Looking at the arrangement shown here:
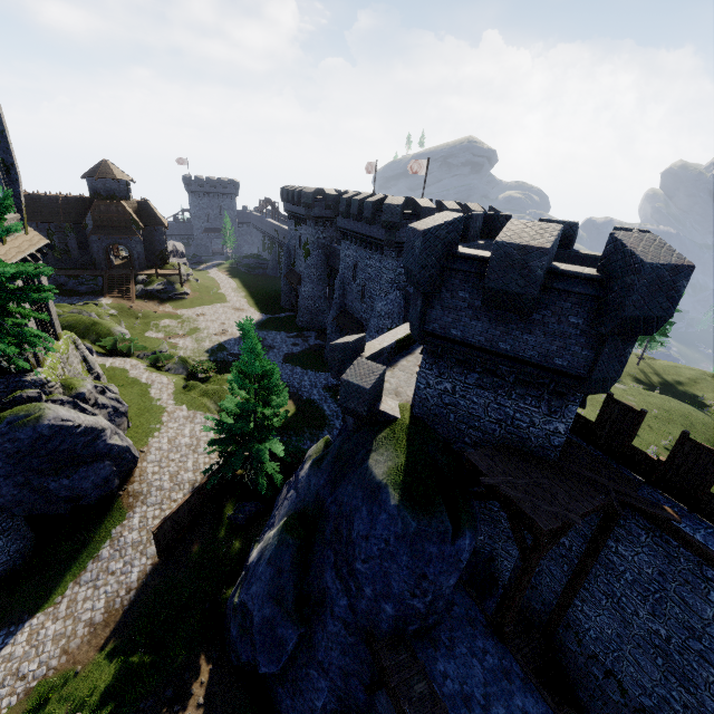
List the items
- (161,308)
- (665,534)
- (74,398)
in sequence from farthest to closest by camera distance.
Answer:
(161,308) > (74,398) > (665,534)

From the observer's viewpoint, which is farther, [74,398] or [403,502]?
[74,398]

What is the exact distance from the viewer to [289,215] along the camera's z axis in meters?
51.4

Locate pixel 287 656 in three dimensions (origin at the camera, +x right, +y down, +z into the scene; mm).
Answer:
(-2559, 10993, 13102)

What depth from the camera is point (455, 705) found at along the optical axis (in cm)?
960

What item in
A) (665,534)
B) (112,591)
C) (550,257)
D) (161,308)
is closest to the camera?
(550,257)

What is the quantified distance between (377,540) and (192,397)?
67.9 ft

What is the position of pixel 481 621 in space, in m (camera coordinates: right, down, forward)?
(4.03, 8.59, 11.57)

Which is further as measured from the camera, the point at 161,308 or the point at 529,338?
the point at 161,308

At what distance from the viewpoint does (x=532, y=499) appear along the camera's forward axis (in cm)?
967

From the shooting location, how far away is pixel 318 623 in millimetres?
12688

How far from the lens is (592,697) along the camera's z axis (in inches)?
482

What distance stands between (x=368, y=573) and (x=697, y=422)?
4449 cm

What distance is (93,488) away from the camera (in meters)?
17.9

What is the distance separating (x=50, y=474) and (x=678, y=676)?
23866mm

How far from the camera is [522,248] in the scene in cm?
891

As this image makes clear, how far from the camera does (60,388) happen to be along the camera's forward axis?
19328 mm

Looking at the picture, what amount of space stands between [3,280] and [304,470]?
1302cm

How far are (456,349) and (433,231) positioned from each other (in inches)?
145

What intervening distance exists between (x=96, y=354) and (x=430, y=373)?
32.3 m

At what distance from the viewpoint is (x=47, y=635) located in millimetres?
14938

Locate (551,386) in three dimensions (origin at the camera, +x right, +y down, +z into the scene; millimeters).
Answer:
(5717, 868, 10484)

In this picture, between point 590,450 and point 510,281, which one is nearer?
point 510,281
